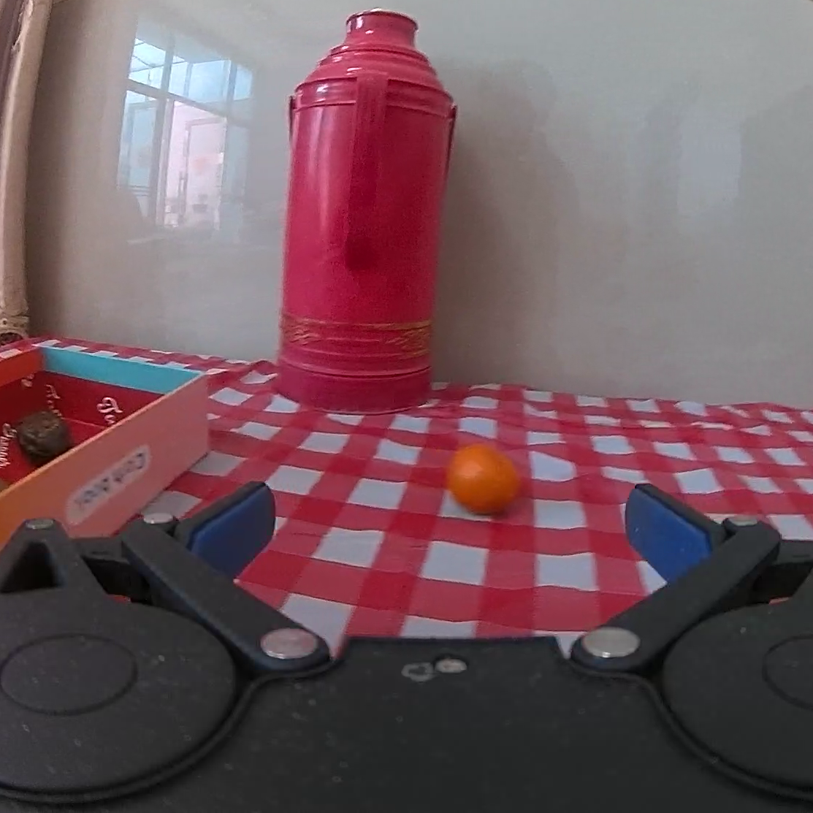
Is the small orange located at (483, 481)'s width bigger than 3 inches? Answer yes or no.
no

Tell me the distance between the small orange located at (483, 481) and the dark wrinkled fruit located at (41, 432).
about 11.2 inches

